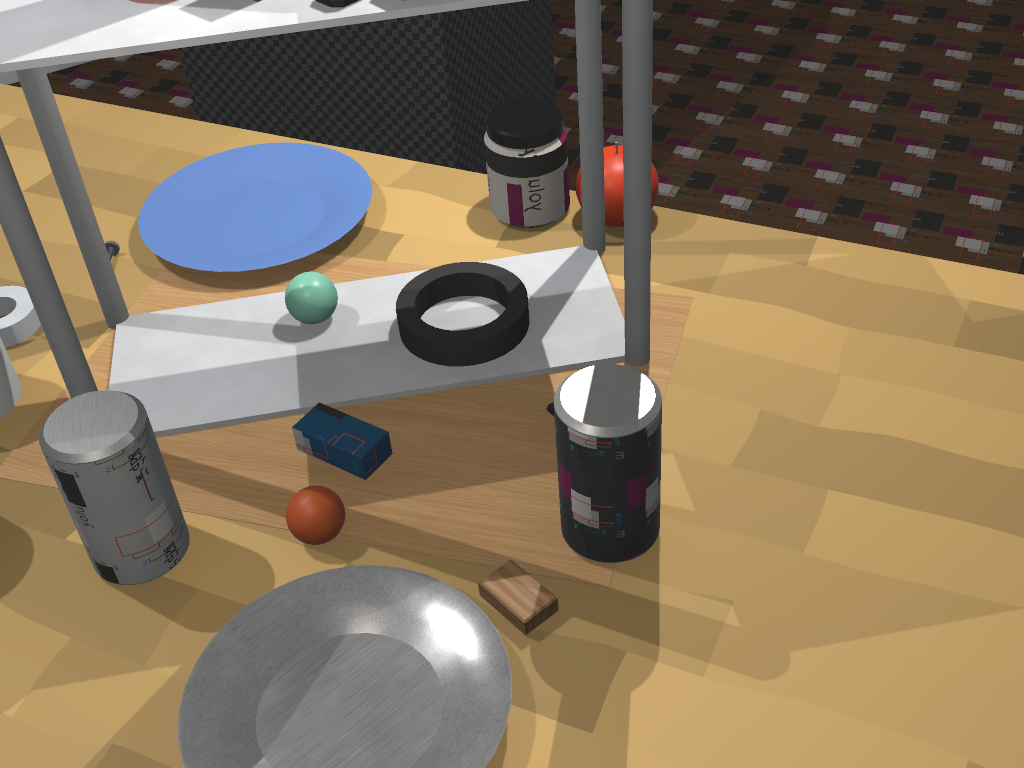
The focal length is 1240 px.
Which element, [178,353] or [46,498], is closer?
[46,498]

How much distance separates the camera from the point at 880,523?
82.1 cm

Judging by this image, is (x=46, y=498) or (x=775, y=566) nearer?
(x=775, y=566)

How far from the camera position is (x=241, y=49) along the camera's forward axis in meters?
2.315

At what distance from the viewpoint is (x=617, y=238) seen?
1089mm

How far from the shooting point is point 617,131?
119.50 inches

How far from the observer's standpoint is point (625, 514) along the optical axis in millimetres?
776

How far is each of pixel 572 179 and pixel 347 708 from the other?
2264 mm

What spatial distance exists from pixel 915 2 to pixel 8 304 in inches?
119.47

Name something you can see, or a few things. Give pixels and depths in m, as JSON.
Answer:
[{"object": "can", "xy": [115, 486], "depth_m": 0.762}]

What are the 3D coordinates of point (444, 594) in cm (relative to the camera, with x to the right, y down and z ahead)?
(-4.2, 13.2, 77.7)

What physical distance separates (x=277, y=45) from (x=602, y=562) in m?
1.714

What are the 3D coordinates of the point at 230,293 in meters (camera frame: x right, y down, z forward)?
(-0.243, -0.078, 1.065)

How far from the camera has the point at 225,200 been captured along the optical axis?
46.12 inches

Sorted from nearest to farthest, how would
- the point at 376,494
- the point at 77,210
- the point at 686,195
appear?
the point at 376,494, the point at 77,210, the point at 686,195

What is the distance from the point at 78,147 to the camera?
127.7 cm

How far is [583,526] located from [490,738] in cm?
15.4

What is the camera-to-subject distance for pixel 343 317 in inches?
40.16
